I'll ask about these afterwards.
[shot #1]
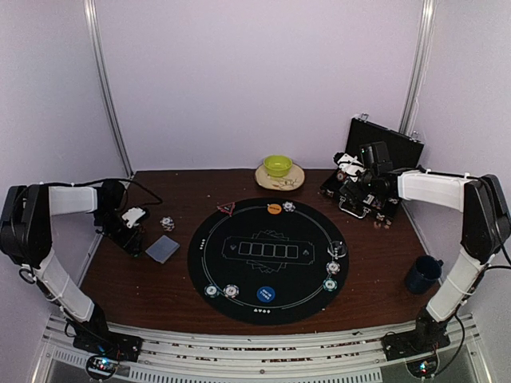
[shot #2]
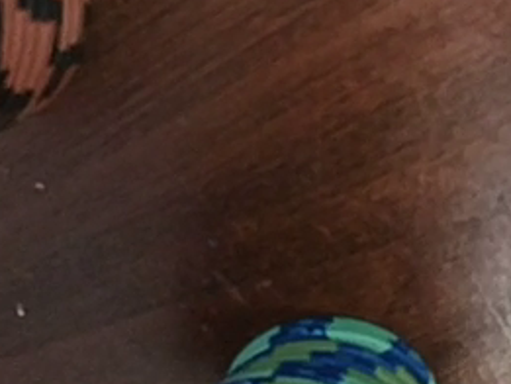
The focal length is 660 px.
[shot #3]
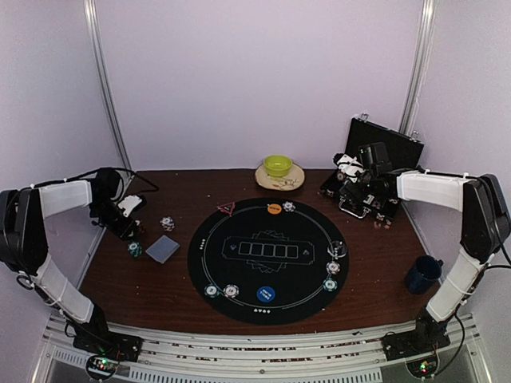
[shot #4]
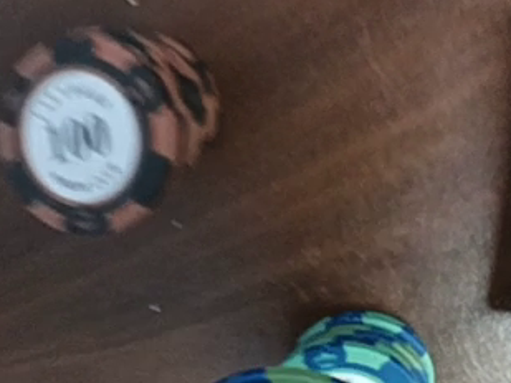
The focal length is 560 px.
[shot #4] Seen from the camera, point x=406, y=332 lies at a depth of 13.9 cm.
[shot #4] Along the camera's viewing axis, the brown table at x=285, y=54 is 13.6 cm out.
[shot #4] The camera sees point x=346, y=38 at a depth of 13.3 cm.
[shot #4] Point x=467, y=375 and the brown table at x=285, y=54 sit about 10.1 cm from each other.
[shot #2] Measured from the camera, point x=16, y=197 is 11.3 cm away.
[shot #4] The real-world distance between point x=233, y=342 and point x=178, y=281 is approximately 2.3 cm.
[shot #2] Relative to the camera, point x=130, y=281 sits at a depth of 11.4 cm.
